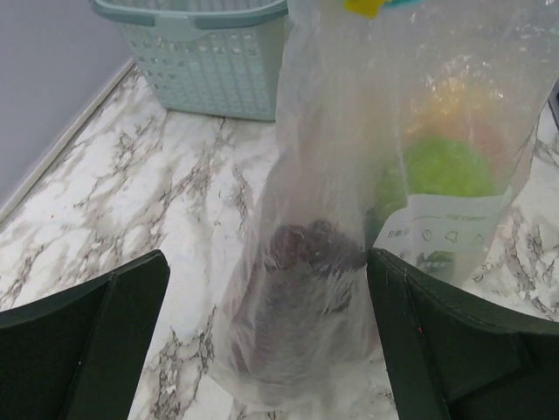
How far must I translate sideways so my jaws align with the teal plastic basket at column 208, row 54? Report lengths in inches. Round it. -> left: 3 in
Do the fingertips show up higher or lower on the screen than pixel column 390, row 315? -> higher
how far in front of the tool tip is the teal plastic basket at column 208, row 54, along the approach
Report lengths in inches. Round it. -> approx. 14 in
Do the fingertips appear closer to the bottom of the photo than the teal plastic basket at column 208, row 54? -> yes
